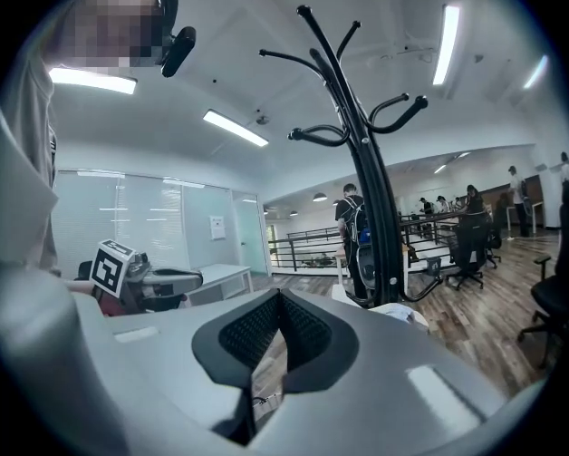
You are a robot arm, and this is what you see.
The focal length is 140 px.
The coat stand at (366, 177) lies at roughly 21cm from the camera.
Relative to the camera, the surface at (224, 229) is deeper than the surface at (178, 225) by 75cm.
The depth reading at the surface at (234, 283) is 269cm.
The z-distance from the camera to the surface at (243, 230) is 322cm.
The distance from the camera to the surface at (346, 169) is 249cm.
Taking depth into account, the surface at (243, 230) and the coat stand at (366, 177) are 322cm apart.
